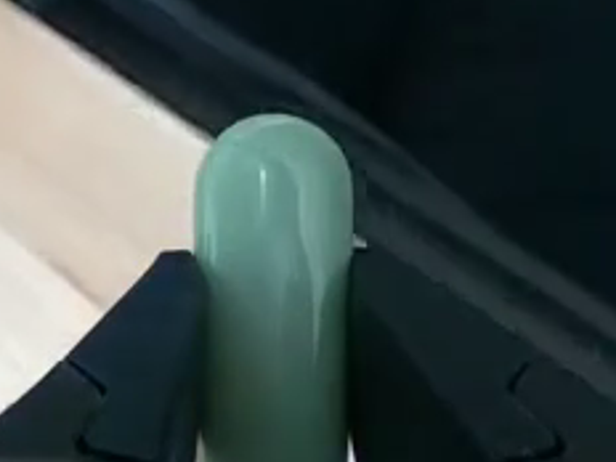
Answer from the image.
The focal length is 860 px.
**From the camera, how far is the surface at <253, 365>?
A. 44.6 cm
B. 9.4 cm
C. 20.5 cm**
B

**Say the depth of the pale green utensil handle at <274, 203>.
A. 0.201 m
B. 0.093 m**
B

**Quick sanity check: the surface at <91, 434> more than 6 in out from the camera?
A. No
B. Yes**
A

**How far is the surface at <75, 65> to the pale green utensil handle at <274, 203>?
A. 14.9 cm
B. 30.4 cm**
A

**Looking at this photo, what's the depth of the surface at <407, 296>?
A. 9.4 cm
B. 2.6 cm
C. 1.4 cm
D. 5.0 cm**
A

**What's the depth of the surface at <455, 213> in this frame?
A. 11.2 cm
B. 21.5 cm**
B

